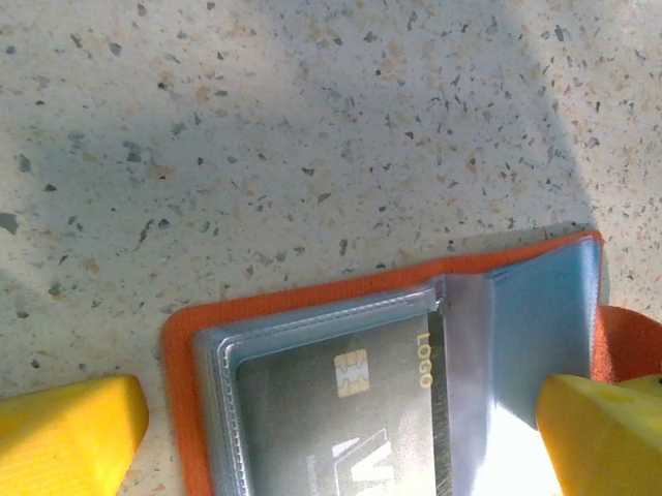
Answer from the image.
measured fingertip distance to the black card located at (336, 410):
0.7 cm.
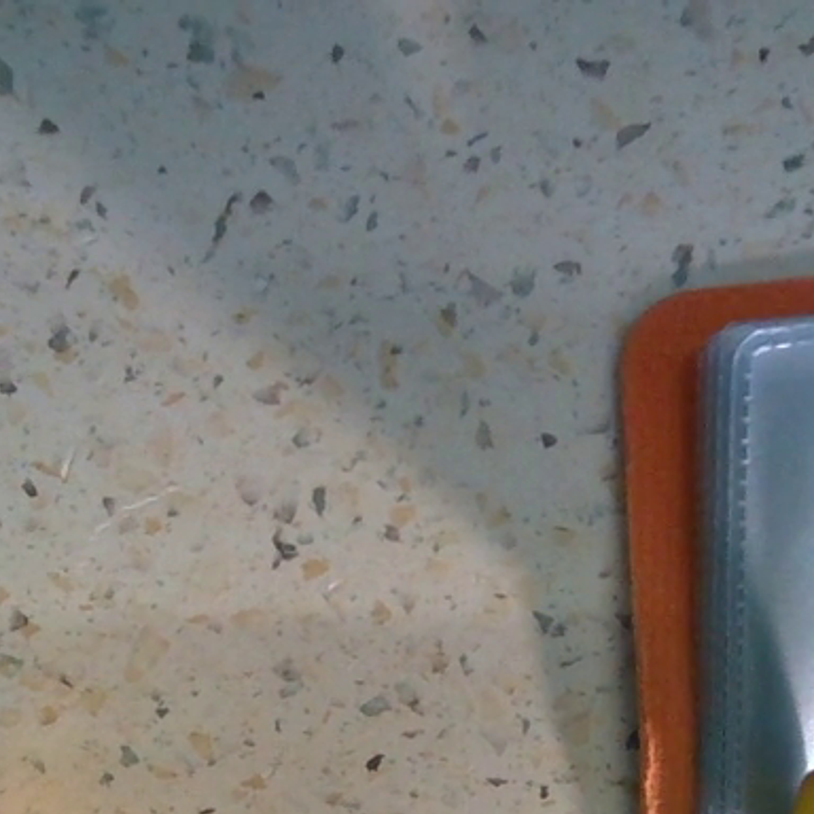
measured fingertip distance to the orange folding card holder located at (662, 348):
6.0 cm.
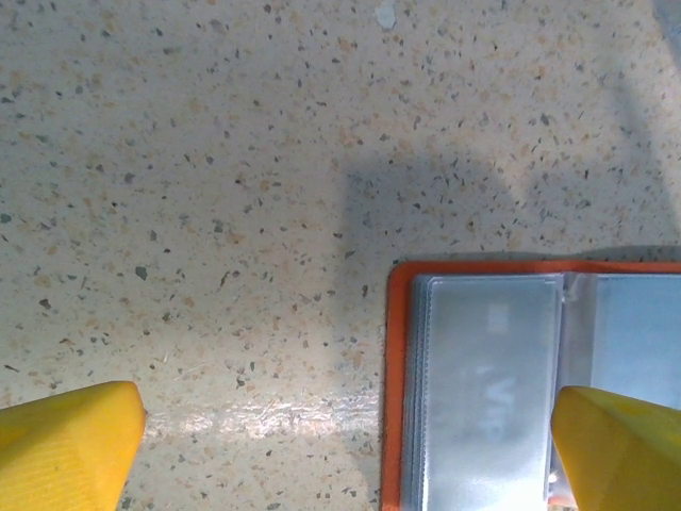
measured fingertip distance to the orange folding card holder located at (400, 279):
6.5 cm.
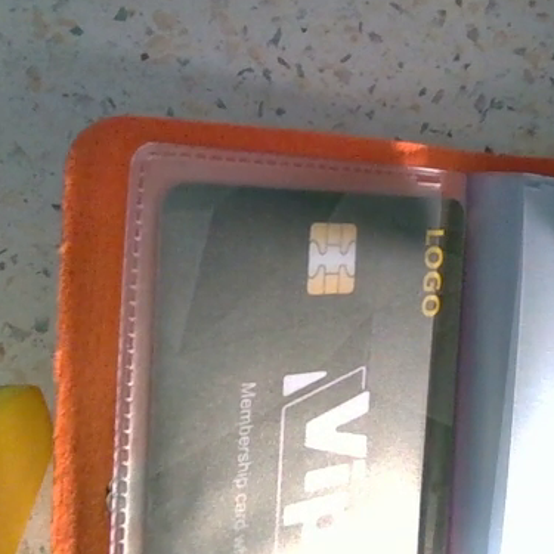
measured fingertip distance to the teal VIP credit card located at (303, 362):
1.1 cm.
